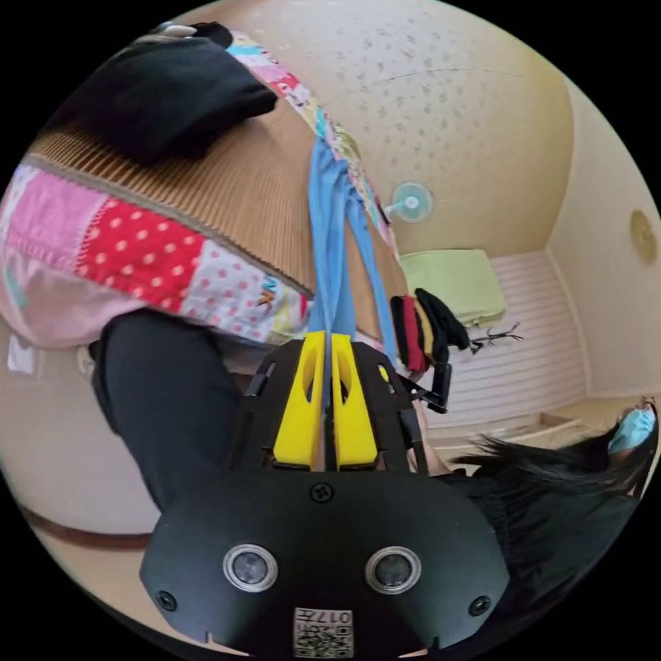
1. Say which is more distant from the camera: the surface at (219, 378) or the surface at (425, 192).
the surface at (425, 192)
2. Give me the difference in range between the surface at (494, 259) and the surface at (200, 328), the first being farther. Answer in metres.
approx. 2.05 m
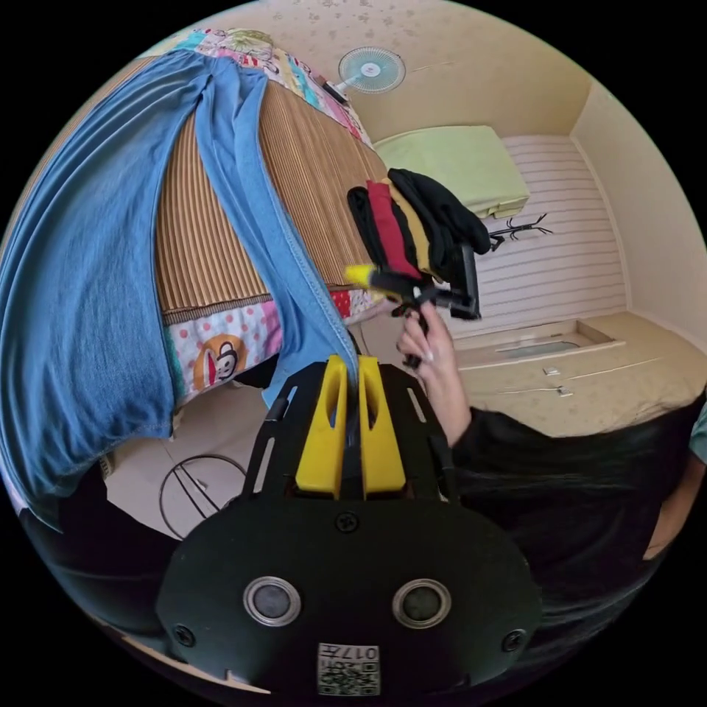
3. Say which is more distant from the camera: the surface at (177, 289) or the surface at (470, 231).
the surface at (470, 231)
4. Give me the difference in range between the surface at (504, 269) and the surface at (278, 339), the first being farther. Answer in metres.
approx. 1.55 m
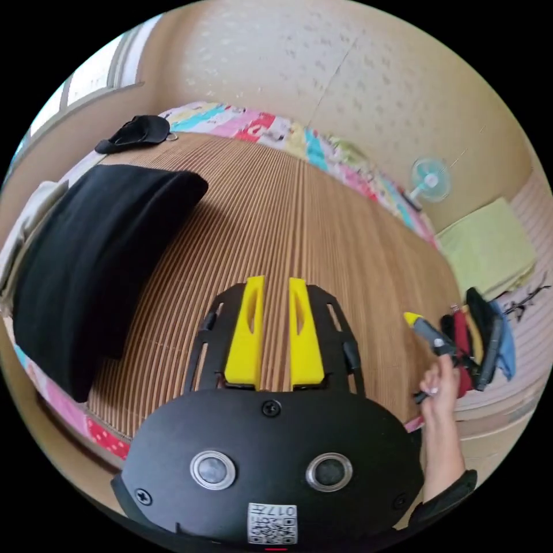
5. Say which is more distant from the camera: the surface at (367, 170) or the surface at (276, 252).
the surface at (367, 170)
6. Give me the difference in range between the surface at (375, 220) and the surface at (226, 178), the first being farther. Answer in metres.
approx. 0.18 m
